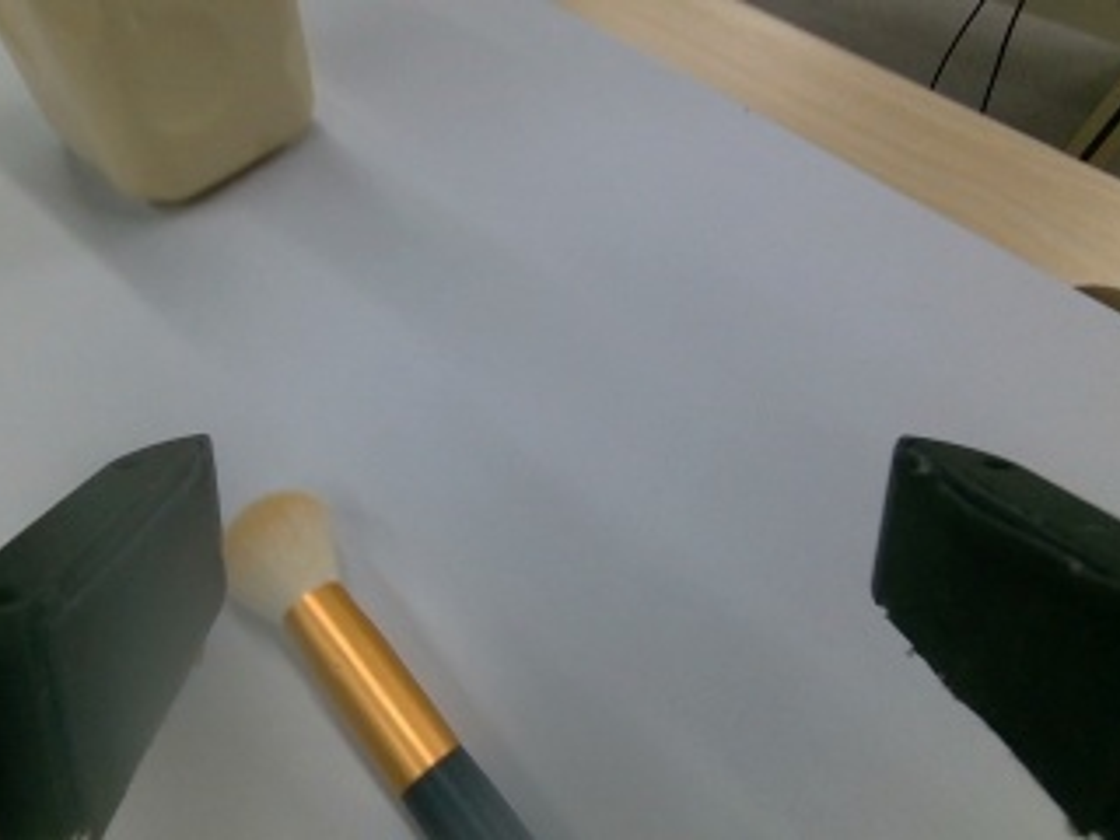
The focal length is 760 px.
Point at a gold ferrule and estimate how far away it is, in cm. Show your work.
Location: (386, 708)
Edges: (308, 597), (428, 769)
Apparent span = sqrt((428 - 308)^2 + (769 - 597)^2) = 210 px
Physical span ≈ 4.4 cm
Distance from the camera = focal length * physical span / apparent span = 760 * 4.4 / 210 = 15.9 cm
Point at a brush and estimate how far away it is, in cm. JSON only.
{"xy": [285, 582], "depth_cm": 17.0}
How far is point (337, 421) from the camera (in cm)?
21.9
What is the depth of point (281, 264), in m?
0.253
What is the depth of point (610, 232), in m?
0.261
